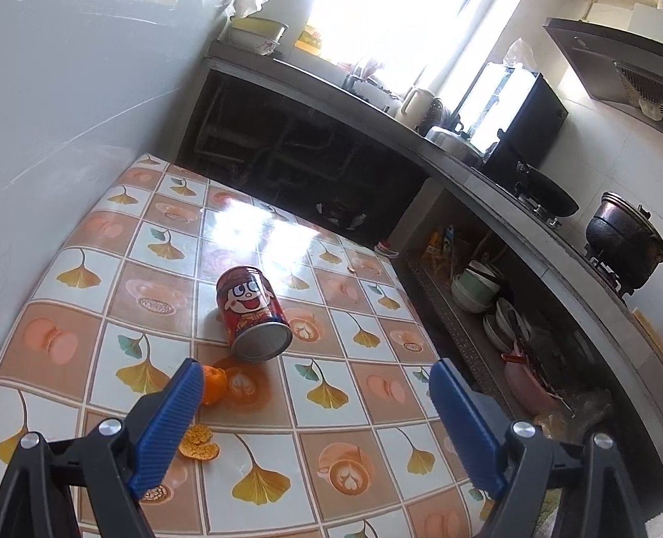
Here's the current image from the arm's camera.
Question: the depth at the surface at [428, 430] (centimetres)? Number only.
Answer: 35.7

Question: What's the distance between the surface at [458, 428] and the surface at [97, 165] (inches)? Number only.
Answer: 20.9

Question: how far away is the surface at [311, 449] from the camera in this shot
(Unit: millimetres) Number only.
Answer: 267

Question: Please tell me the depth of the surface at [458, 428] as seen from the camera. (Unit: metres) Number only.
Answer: 0.083

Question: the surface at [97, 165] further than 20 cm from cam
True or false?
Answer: True.

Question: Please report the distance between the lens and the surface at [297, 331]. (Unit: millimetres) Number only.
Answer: 395

